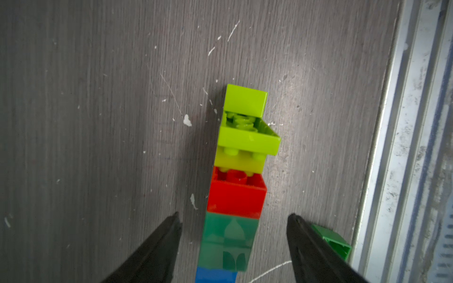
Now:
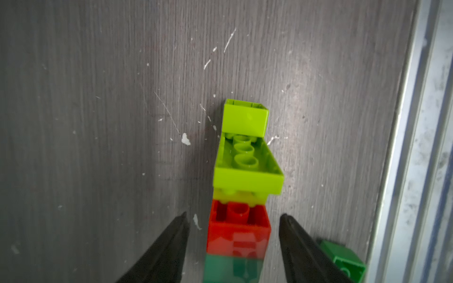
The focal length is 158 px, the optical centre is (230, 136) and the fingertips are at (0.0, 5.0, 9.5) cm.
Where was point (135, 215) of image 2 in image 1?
[133, 192]
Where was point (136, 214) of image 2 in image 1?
[134, 192]
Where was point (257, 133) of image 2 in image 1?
[256, 113]
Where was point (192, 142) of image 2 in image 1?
[193, 124]
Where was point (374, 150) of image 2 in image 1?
[360, 140]
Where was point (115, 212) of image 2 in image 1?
[114, 188]
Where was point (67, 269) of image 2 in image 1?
[60, 246]
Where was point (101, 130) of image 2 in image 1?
[105, 106]
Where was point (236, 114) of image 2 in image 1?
[237, 94]
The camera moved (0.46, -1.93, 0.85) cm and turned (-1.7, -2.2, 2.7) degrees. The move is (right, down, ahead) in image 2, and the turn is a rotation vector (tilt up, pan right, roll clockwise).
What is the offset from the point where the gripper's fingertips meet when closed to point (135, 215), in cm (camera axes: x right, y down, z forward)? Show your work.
Match in image 1: (133, 192)
Lens distortion: small
Without the rotation = (133, 192) rotated by (1.7, 2.2, -2.7) degrees = (145, 190)
Shift in y = 190 - 215 = -25 px
Pixels from centre = 190 - 136 = 54 px
Depth = (focal length × move down - pixels from centre × move ahead) / shift = (158 × (-1.93) - 54 × 0.85) / (-25) = (-304.94 - 45.9) / (-25) = -350.84 / (-25) = 14.0 cm
Right of the camera ≈ -8.5 cm
Down from the camera ≈ 6.6 cm
Offset = (right, down, depth) - fingertips = (-8.5, 6.6, 14.0) - (0.0, 5.0, 9.5) = (-8.5, 1.6, 4.5) cm
Between the fingers? no
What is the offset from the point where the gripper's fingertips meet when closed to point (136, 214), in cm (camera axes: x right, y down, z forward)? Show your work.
Match in image 1: (134, 192)
Lens distortion: small
Without the rotation = (134, 192) rotated by (1.7, 2.2, -2.7) degrees = (146, 190)
Shift in y = 190 - 214 = -24 px
Pixels from centre = 190 - 136 = 54 px
Depth = (focal length × move down - pixels from centre × move ahead) / shift = (158 × (-1.93) - 54 × 0.85) / (-24) = (-304.94 - 45.9) / (-24) = -350.84 / (-24) = 14.6 cm
Right of the camera ≈ -8.7 cm
Down from the camera ≈ 6.8 cm
Offset = (right, down, depth) - fingertips = (-8.7, 6.8, 14.6) - (0.0, 5.0, 9.5) = (-8.7, 1.8, 5.1) cm
Between the fingers? no
